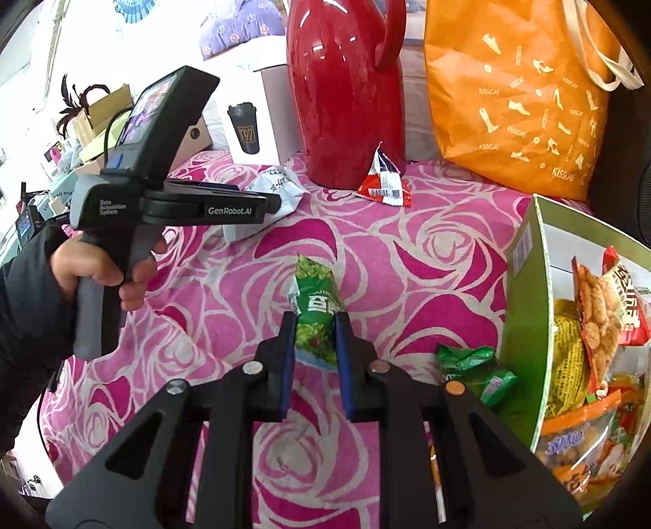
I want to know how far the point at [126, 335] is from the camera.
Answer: roughly 7.5 inches
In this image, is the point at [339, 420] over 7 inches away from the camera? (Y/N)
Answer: N
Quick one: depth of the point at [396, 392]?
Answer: roughly 2.5 inches
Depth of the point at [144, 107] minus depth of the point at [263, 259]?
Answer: roughly -4.1 inches
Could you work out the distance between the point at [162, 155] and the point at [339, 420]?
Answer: roughly 7.4 inches
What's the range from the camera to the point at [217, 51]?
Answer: roughly 12.1 inches
